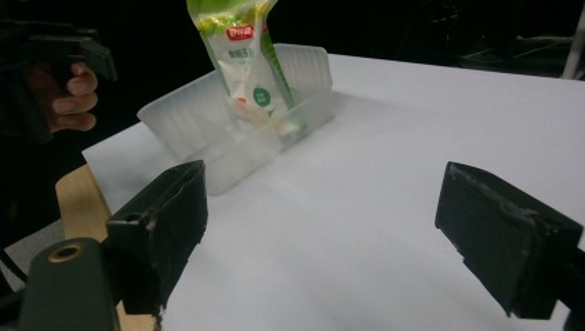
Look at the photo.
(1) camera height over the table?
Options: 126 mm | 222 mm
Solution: 222 mm
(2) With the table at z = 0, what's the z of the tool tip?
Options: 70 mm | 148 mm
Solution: 148 mm
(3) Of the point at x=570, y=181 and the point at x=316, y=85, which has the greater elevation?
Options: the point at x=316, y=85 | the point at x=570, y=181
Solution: the point at x=316, y=85
